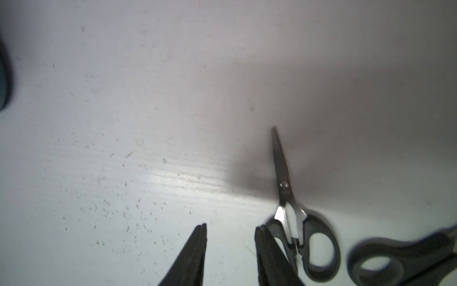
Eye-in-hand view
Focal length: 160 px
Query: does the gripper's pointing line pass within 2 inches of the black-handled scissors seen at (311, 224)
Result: No
